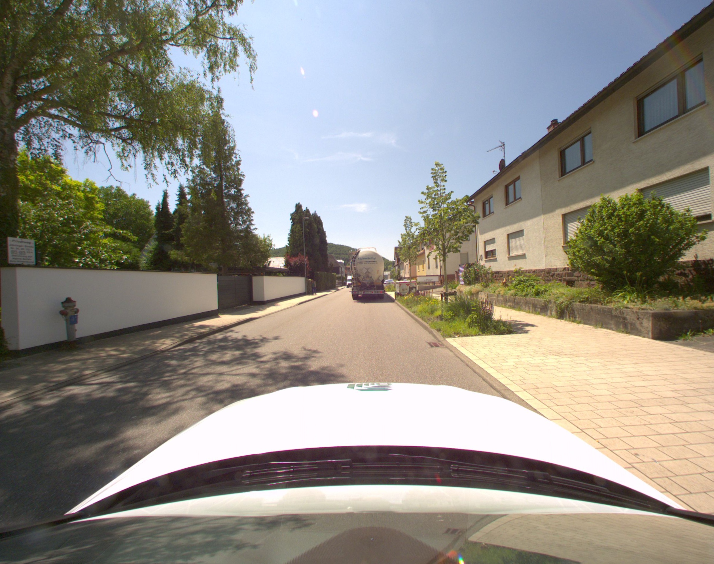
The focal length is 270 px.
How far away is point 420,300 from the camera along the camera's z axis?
13687 millimetres

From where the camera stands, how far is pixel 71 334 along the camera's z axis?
6.28m

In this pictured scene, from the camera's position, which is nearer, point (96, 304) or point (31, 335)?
point (31, 335)

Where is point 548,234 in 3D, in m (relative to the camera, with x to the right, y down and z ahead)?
(8.92, -2.19, 12.46)

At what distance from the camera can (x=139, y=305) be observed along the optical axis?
27.7ft

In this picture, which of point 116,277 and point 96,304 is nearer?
point 96,304

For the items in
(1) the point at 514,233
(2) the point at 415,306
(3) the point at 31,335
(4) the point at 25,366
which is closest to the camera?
(4) the point at 25,366

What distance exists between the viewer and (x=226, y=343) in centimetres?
730

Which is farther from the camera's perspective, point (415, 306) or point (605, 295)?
point (415, 306)

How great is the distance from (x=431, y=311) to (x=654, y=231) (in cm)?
643

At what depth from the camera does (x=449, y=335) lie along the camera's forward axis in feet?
22.8

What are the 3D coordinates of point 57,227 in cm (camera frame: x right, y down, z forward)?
(-1047, -188, 993)

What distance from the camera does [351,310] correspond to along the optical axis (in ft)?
46.4

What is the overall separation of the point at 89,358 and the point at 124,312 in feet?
8.13

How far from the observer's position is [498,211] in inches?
672

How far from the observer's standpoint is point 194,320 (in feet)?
35.8

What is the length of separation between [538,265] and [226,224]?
17.6 meters

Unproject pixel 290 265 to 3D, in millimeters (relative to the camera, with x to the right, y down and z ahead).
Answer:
(-7190, -1790, 30326)

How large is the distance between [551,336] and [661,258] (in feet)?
10.8

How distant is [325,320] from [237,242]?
9.34 metres

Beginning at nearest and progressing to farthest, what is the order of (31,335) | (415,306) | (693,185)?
(31,335), (693,185), (415,306)

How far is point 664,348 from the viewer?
464cm

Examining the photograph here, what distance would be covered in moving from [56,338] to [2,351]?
742 mm
